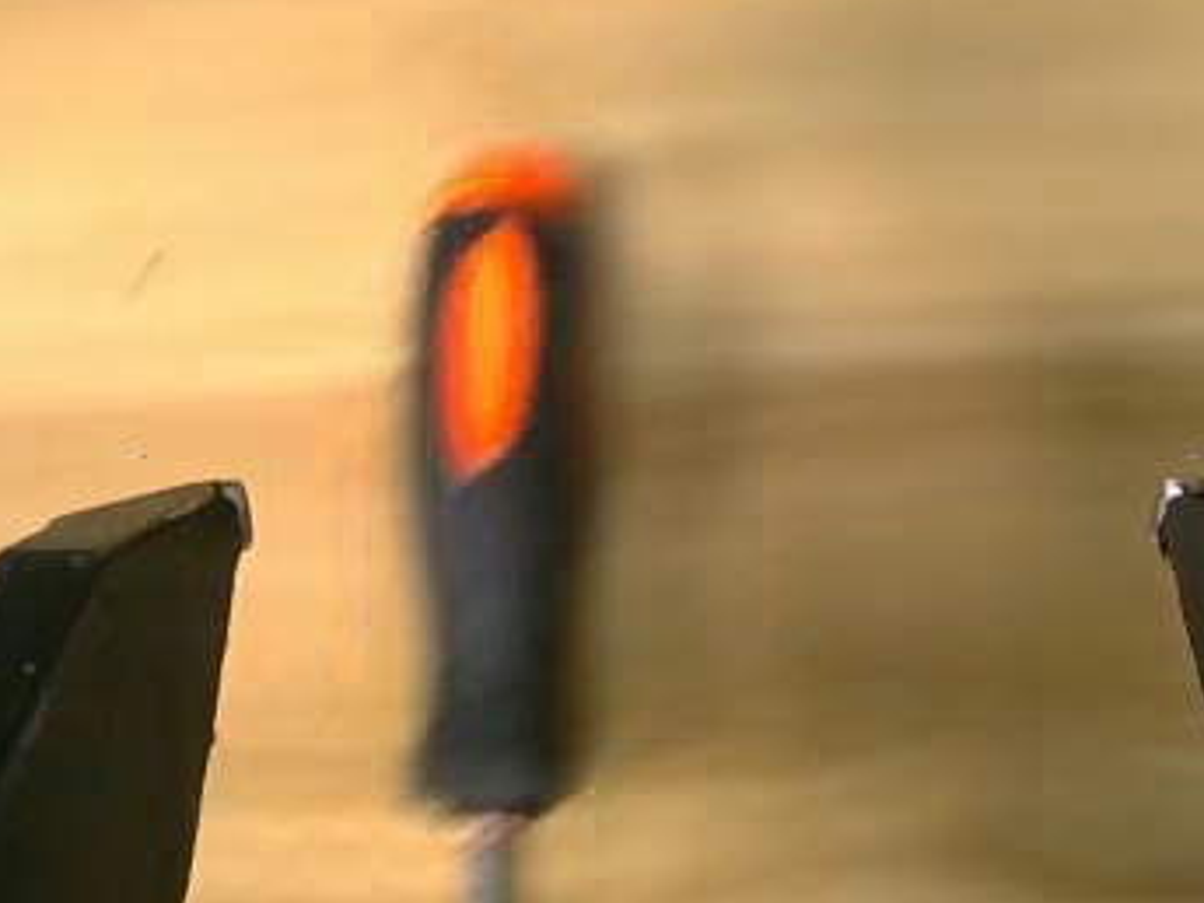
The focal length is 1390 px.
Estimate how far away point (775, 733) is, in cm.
17.9
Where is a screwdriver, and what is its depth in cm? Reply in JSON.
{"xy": [498, 404], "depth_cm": 18.3}
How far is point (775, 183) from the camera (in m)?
0.210
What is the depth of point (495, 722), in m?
0.175
